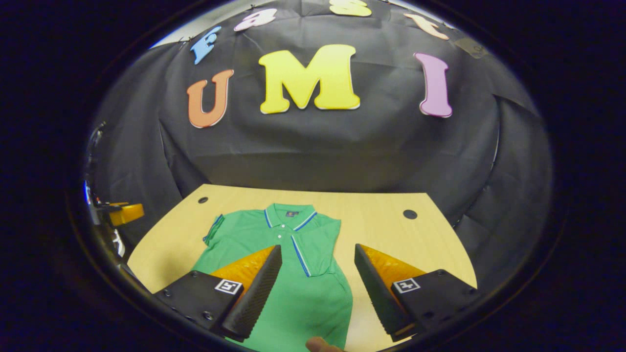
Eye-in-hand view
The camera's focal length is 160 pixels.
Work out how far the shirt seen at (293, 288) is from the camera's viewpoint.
9.9 in.
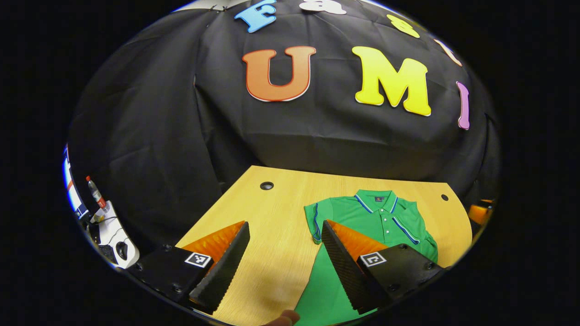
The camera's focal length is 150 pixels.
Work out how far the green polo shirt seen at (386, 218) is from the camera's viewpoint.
14.0 in.
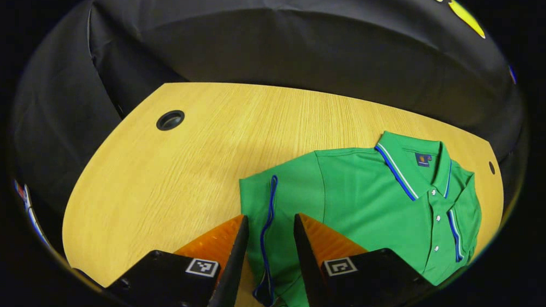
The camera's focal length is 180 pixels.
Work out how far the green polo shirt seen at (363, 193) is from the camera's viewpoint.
6.9 in.
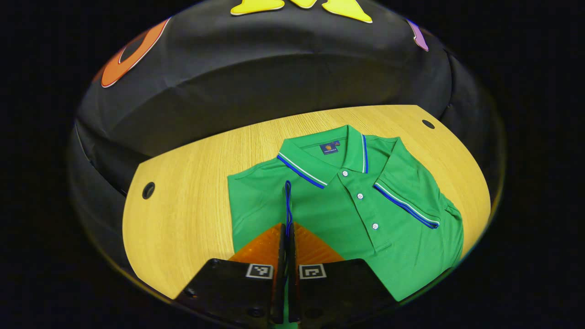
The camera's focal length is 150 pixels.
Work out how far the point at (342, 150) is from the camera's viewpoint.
9.8 in.
